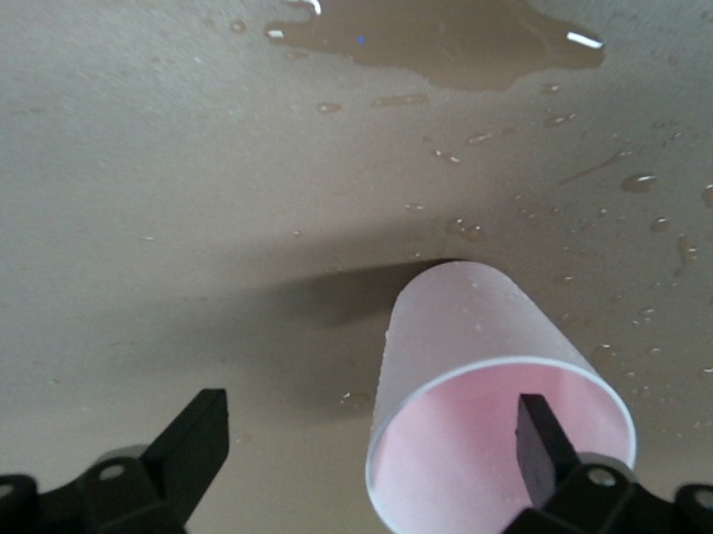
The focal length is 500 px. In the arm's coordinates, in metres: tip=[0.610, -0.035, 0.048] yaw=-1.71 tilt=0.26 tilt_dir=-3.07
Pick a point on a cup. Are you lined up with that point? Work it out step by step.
Cup: pixel (472, 346)
Going straight down, the gripper lands at: (373, 420)
Offset right in the picture: about 0.029 m
Offset up in the picture: about 0.038 m
Picture right, in the arm's axes = (cos(yaw), sin(yaw)) = (cos(-1.71), sin(-1.71)) = (-0.139, -0.990)
Picture up, in the arm's axes = (-sin(yaw), cos(yaw)) = (0.990, -0.139)
Move = offset right * picture right + offset up * picture up = 0.029 * (-0.139, -0.990) + 0.038 * (0.990, -0.139) = (0.034, -0.034) m
Target = tip + move = (0.610, -0.035) + (0.034, -0.034) = (0.644, -0.069) m
Distance to move = sqrt(0.034^2 + (-0.034)^2) = 0.048 m
Lined up (within 0.02 m)? 0.048 >= 0.02, so no
